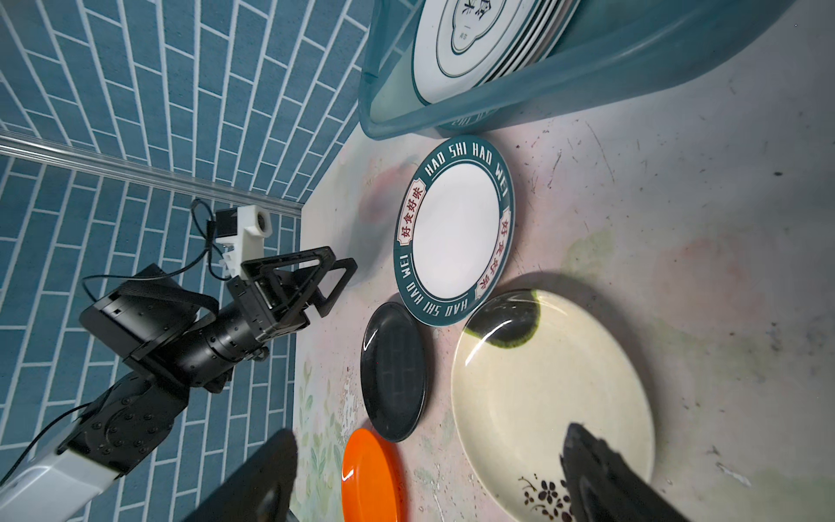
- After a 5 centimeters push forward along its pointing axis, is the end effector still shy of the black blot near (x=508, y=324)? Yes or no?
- yes
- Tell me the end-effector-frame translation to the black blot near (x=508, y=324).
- It's 0.071 meters to the right, 0.054 meters down and 0.131 meters forward in the gripper's frame.
